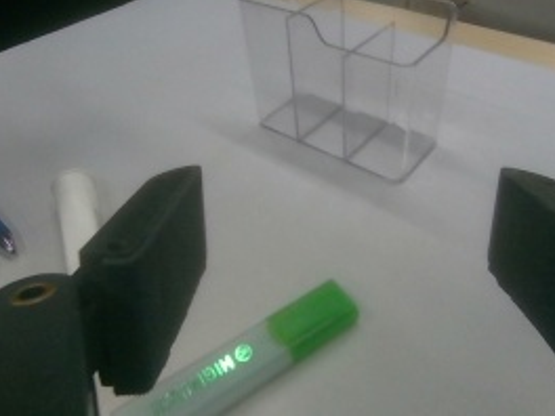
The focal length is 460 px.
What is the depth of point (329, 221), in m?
0.277
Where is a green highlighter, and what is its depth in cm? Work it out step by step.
Pixel: (202, 389)
Endpoints: (225, 344), (252, 389)
Apparent size = √((252 − 225)² + (389 − 344)²) = 52 px
Actual size ≈ 2.3 cm
Distance = focal length × actual size / apparent size = 460 × 2.3 / 52 = 20.3 cm
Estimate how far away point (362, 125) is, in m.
0.288
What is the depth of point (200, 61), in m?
0.450
